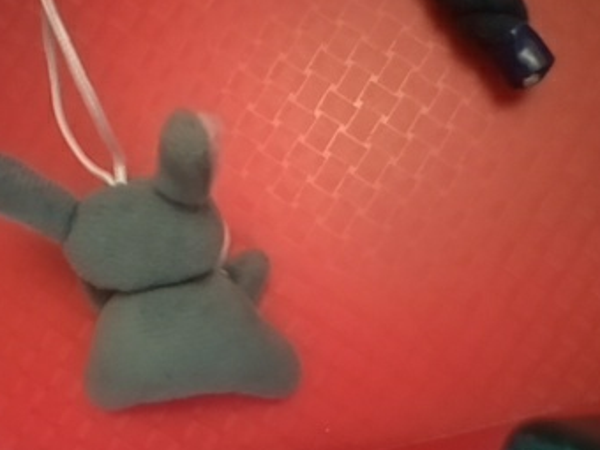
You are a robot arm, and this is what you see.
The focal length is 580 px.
Based on this photo, what's the distance between the spot at pixel (46, 300) and the spot at pixel (133, 355)? In centimetres, please. Just the number.
Answer:
4.5
What's the distance to the spot at pixel (133, 355) from the camera position? In centimetres, please. Just the number.
Answer:
13.7
Please tell me the depth of the spot at pixel (143, 52) as seen from the camera. In centimetres, please. Just the number.
Answer:
17.3
Estimate depth: the spot at pixel (334, 157). In centimetres, please. Just the number.
Answer:
17.0
Need depth of the spot at pixel (46, 300) from the camera. In centimetres, please. Just the number.
Answer:
16.6
the depth at the spot at pixel (15, 288)? In centimetres, please. Just the number.
Answer:
16.6
Say the depth of the spot at pixel (292, 43). In centimetres, please. Just the number.
Answer:
17.3
